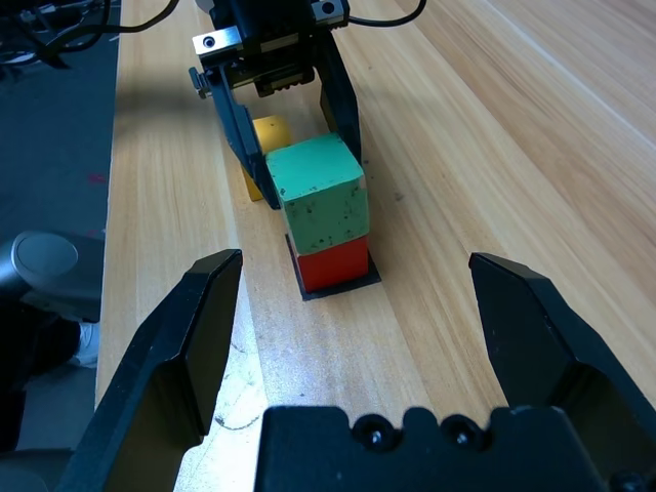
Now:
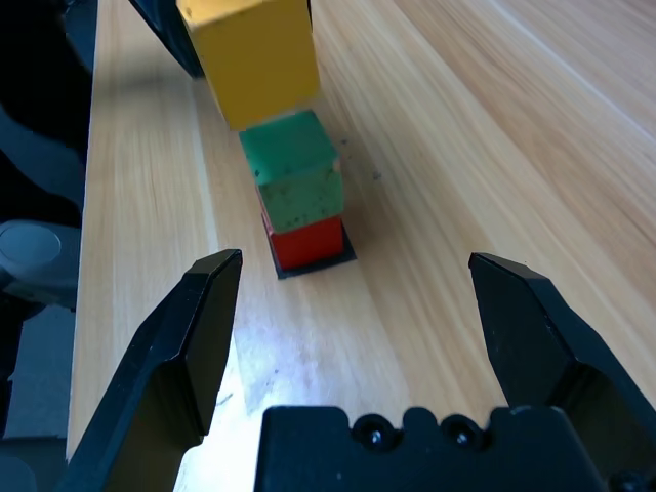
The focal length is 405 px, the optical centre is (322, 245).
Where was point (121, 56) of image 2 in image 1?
[144, 71]
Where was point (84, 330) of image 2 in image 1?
[108, 347]
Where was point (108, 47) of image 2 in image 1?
[130, 60]
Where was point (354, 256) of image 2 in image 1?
[378, 279]
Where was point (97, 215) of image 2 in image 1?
[121, 230]
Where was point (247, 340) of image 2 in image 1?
[272, 361]
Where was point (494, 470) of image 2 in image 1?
on the gripper
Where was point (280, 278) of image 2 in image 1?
[305, 299]
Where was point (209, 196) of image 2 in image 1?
[232, 213]
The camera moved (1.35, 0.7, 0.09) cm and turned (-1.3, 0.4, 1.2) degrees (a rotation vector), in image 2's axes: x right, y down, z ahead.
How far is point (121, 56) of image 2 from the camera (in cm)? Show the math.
Match in image 1: (144, 71)
Lens distortion: small
Without the rotation = (144, 71) rotated by (1.3, -0.4, -1.2) degrees = (135, 63)
Shift in x = 135 − 121 = 14 px
Pixels from centre = 135 − 322 = -187 px
Depth = (focal length × move right − pixels from centre × move ahead) ÷ shift = (405 × 1.35 − (-187) × 0.09) ÷ 14 = (546.75 − (-16.83)) ÷ 14 = 563.58 ÷ 14 = 40.3 cm
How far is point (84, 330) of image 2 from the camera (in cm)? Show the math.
Match in image 1: (108, 347)
Lens distortion: small
Without the rotation = (108, 347) rotated by (1.3, -0.4, -1.2) degrees = (108, 342)
Shift in x = 108 − 84 = 24 px
Pixels from centre = 108 − 322 = -214 px
Depth = (focal length × move right − pixels from centre × move ahead) ÷ shift = (405 × 1.35 − (-214) × 0.09) ÷ 24 = (546.75 − (-19.26)) ÷ 24 = 566.01 ÷ 24 = 23.6 cm
